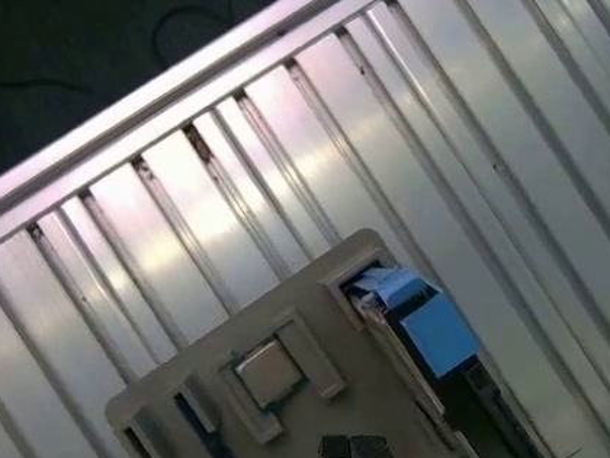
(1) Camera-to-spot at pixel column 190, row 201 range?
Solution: 0.377 meters.
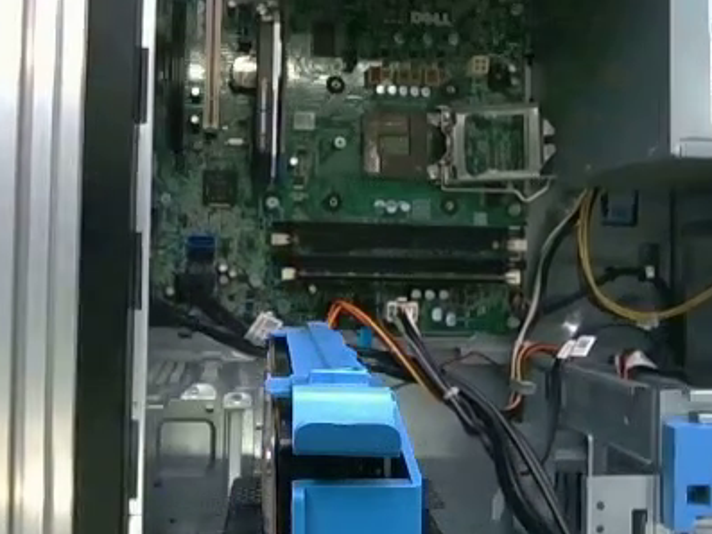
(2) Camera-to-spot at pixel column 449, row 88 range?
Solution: 0.461 meters.
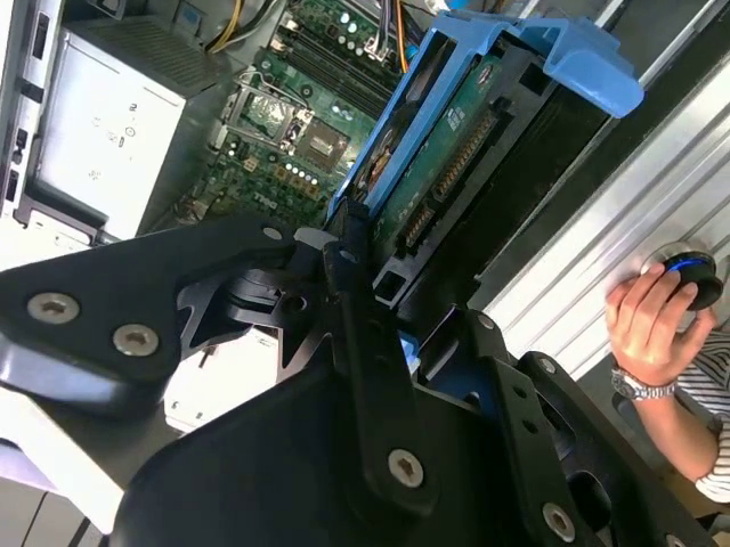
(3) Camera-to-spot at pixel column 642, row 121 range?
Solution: 0.271 meters.
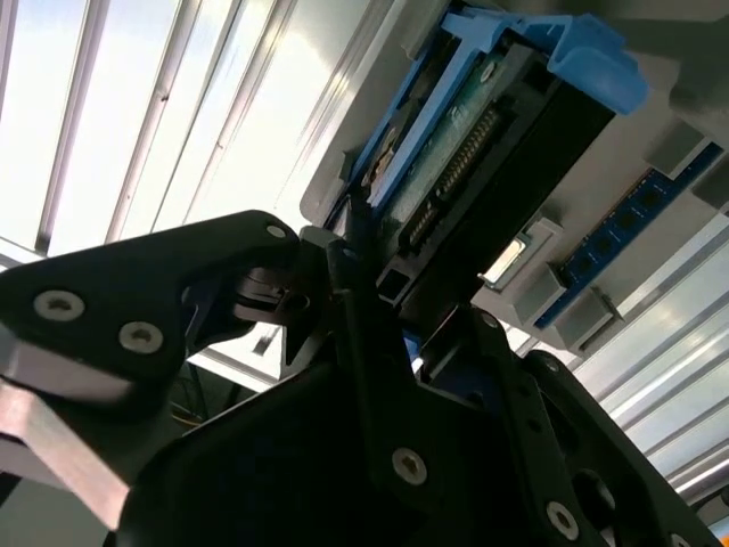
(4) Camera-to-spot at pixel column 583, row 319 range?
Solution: 0.280 meters.
